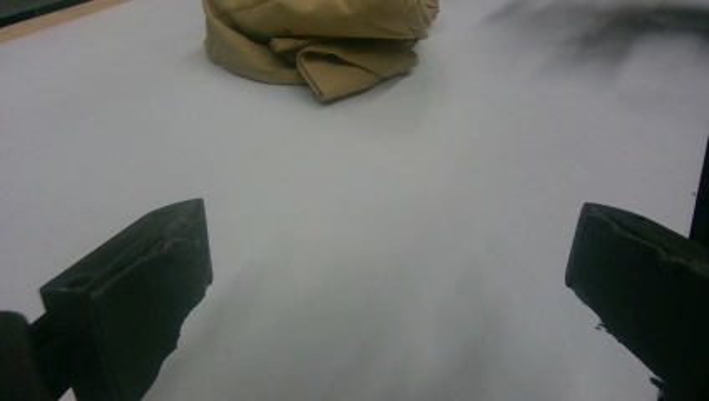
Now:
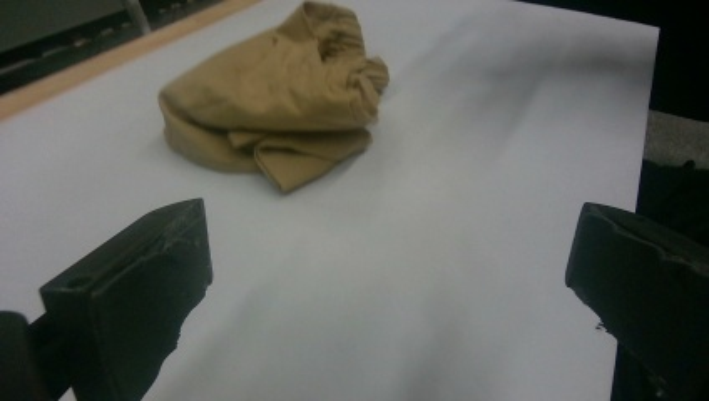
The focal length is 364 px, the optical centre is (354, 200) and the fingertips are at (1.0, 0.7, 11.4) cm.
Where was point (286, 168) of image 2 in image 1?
[328, 76]
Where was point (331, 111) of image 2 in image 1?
[384, 10]
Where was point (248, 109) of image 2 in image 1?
[295, 6]
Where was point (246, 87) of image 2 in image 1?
out of view
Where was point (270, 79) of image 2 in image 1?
out of view
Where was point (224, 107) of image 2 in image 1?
[270, 6]
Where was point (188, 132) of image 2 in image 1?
[230, 38]
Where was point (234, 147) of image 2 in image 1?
[277, 53]
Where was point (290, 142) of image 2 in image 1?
[335, 50]
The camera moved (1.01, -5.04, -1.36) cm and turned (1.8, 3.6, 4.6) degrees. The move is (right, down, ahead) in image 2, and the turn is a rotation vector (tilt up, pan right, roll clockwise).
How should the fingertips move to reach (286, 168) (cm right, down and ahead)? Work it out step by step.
In image 1: (328, 76)
Lens distortion: small
With the camera's turn undone = (328, 76) rotated by (-1.8, -3.6, -4.6) degrees = (296, 91)
Parallax in y = 91 - 168 = -77 px
Pixels from centre = 91 - 200 = -109 px
Depth = (focal length * move down - pixels from centre * move ahead) / parallax = (364 * (-5.04) - (-109) * (-1.36)) / (-77) = (-1834.56 - 148.24) / (-77) = -1982.8 / (-77) = 25.8 cm
Right of the camera = (x - centre x) * depth / focal length = (286 - 354) * 25.8 / 364 = -4.8 cm
Down from the camera = (y - centre y) * depth / focal length = (168 - 200) * 25.8 / 364 = -2.3 cm
Offset = (right, down, depth) - fingertips = (-4.8, -2.3, 25.8) - (1.0, 0.7, 11.4) = (-5.8, -3.0, 14.4) cm
Would the fingertips close on that exact spot? no
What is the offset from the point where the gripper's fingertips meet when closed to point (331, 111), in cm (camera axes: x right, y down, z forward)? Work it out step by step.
In image 1: (384, 10)
Lens distortion: small
With the camera's turn undone = (384, 10) rotated by (-1.8, -3.6, -4.6) degrees = (346, 24)
Parallax in y = 24 - 111 = -87 px
Pixels from centre = 24 - 200 = -176 px
Depth = (focal length * move down - pixels from centre * move ahead) / parallax = (364 * (-5.04) - (-176) * (-1.36)) / (-87) = (-1834.56 - 239.36) / (-87) = -2073.92 / (-87) = 23.8 cm
Right of the camera = (x - centre x) * depth / focal length = (331 - 354) * 23.8 / 364 = -1.5 cm
Down from the camera = (y - centre y) * depth / focal length = (111 - 200) * 23.8 / 364 = -5.8 cm
Offset = (right, down, depth) - fingertips = (-1.5, -5.8, 23.8) - (1.0, 0.7, 11.4) = (-2.5, -6.5, 12.4) cm
Would the fingertips close on that exact spot? no
